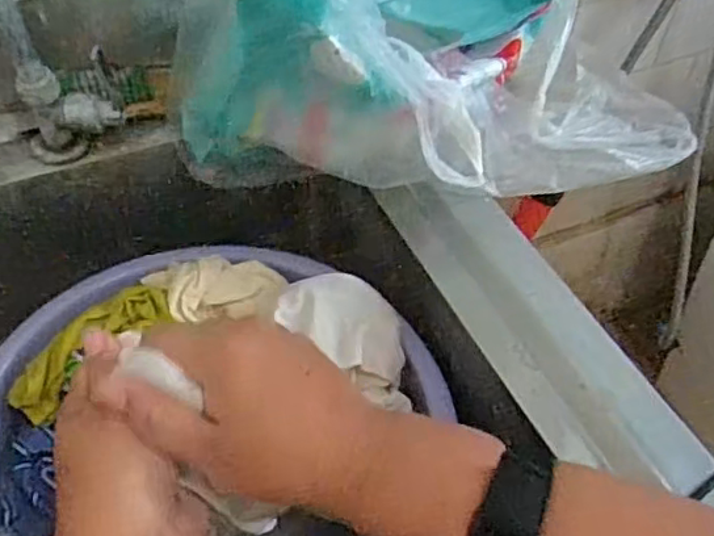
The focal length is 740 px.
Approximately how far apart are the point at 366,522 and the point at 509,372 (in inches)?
6.77

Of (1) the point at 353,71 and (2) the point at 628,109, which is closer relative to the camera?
(1) the point at 353,71

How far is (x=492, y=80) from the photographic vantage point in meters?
0.532

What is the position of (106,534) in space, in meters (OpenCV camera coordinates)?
(-0.105, 0.112, 0.296)

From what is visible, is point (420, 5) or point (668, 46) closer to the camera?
point (420, 5)

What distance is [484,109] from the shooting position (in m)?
0.528

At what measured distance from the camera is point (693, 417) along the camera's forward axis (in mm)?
1165

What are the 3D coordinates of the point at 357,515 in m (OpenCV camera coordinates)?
(0.000, 0.104, 0.305)

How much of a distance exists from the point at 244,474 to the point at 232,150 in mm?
301

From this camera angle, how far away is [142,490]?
30.7 centimetres

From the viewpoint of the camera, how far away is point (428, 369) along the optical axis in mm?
516

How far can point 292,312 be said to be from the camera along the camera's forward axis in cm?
50.2

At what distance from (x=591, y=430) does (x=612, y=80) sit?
0.298 m

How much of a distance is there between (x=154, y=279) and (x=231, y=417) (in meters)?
0.275

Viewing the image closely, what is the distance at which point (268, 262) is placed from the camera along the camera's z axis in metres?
0.568

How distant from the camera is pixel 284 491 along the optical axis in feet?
1.015

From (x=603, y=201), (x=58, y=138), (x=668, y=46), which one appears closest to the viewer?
(x=58, y=138)

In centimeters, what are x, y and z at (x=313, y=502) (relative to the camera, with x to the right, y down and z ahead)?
(-1.9, 10.0, 30.8)

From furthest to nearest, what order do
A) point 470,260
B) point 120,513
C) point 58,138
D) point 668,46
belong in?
1. point 668,46
2. point 58,138
3. point 470,260
4. point 120,513

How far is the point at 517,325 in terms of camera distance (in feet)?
1.524

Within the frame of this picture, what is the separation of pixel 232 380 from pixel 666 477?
0.241m

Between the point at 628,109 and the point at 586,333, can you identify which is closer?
the point at 586,333

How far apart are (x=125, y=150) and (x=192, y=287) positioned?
0.399 ft
